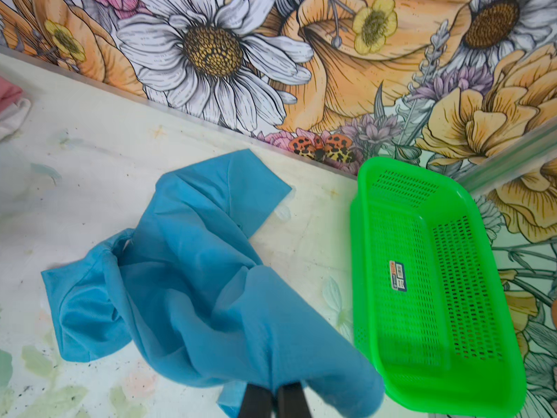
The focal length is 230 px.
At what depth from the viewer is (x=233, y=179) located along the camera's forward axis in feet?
1.452

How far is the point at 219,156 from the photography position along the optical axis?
1.501 feet

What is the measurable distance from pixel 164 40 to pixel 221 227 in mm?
315

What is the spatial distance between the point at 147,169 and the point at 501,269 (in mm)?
659

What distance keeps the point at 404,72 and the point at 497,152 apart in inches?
10.06

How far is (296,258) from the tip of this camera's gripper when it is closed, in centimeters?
34.0

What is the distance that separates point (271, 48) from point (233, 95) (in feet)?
0.381

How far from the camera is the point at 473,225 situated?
1.515 feet

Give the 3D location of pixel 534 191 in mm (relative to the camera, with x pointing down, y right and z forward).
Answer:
(-28, 440, 416)

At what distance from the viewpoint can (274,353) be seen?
0.081 metres

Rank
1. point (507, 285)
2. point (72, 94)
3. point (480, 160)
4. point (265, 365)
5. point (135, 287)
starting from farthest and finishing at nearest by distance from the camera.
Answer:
point (480, 160), point (72, 94), point (507, 285), point (135, 287), point (265, 365)

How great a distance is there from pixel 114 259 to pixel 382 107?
486 millimetres

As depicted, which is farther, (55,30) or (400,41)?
(55,30)

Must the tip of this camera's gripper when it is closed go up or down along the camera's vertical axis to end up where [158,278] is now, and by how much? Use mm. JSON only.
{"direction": "down", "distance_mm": 41}

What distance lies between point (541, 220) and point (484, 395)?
27.7cm

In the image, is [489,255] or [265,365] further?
[489,255]

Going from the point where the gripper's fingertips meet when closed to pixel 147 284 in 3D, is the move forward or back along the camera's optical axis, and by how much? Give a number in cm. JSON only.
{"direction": "forward", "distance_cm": 23.2}

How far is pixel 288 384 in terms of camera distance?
0.067m

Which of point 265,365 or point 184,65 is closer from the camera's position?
point 265,365

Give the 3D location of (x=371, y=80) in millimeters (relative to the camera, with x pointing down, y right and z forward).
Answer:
(-196, 152, 399)

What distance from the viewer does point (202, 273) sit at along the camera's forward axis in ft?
1.084

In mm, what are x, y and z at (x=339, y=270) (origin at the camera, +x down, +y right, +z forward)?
(111, 116, 442)

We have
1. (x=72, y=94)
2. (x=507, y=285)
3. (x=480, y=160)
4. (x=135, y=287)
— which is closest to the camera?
(x=135, y=287)

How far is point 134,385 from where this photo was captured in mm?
290

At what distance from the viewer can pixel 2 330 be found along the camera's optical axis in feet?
0.910

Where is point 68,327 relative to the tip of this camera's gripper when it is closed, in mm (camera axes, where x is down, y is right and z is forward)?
(82, -258, 186)

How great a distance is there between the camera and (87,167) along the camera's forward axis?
1.284ft
